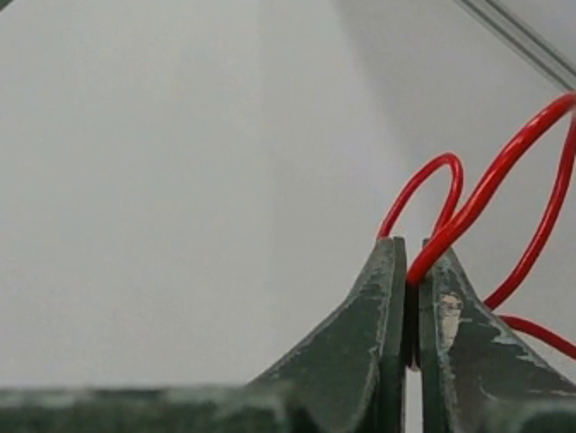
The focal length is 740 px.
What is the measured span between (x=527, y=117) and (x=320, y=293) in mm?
389

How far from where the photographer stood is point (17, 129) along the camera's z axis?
748mm

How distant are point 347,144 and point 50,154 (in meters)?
0.31

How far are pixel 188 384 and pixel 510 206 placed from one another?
436 millimetres

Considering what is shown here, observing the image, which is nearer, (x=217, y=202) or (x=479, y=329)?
(x=479, y=329)

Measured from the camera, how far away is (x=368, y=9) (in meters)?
0.92

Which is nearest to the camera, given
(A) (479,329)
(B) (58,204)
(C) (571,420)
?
(C) (571,420)

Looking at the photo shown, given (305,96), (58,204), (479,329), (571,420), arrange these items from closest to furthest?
(571,420), (479,329), (58,204), (305,96)

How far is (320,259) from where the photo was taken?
0.80 metres

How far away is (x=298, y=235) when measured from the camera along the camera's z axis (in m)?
0.80

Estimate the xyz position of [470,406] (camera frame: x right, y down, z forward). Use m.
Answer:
(0.017, 0.018, 0.069)

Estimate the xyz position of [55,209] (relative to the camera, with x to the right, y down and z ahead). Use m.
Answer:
(-0.210, -0.008, 0.735)

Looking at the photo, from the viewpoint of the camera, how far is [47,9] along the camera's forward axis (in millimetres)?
794

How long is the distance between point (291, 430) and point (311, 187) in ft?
2.58

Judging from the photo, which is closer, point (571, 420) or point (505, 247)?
point (571, 420)

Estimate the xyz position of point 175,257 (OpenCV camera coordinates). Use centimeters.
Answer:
(-10.5, 3.8, 75.4)

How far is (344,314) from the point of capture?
0.342 ft

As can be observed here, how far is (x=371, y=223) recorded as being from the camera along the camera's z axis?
0.83m

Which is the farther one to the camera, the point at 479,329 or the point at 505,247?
the point at 505,247

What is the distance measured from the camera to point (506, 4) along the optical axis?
95.3 centimetres

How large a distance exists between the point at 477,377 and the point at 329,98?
0.80 meters

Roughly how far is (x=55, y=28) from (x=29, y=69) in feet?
0.17

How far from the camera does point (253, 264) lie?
77.5 centimetres
